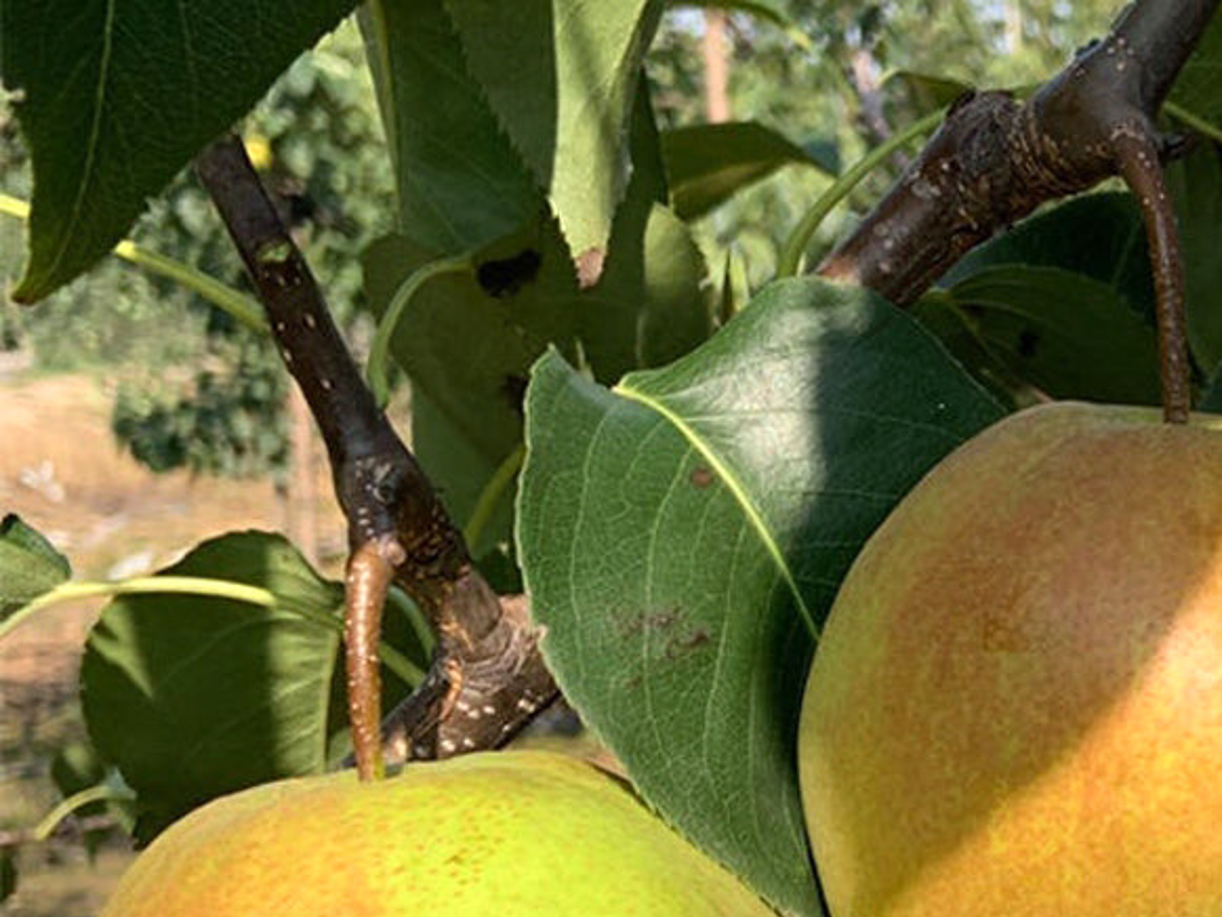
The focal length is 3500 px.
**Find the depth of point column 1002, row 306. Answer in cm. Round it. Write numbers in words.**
forty-nine centimetres

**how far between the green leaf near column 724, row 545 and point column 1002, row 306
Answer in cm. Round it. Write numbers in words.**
eleven centimetres

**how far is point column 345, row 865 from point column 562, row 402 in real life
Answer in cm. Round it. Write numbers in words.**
six centimetres

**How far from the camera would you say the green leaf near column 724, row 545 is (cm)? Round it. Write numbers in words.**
forty centimetres

